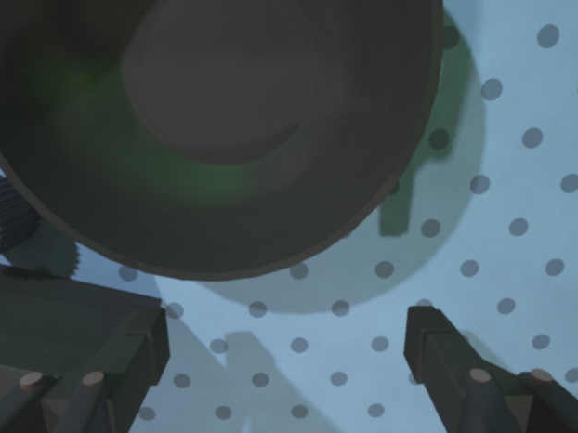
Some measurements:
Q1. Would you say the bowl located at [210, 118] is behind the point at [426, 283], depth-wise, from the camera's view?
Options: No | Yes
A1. No

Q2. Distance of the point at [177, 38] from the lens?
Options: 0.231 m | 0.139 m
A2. 0.139 m

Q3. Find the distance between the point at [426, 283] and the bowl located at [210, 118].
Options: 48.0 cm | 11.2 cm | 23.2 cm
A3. 11.2 cm

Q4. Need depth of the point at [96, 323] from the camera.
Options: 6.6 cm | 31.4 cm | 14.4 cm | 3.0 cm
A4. 14.4 cm

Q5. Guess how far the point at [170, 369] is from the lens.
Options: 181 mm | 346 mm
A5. 181 mm

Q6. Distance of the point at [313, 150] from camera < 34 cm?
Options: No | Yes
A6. Yes

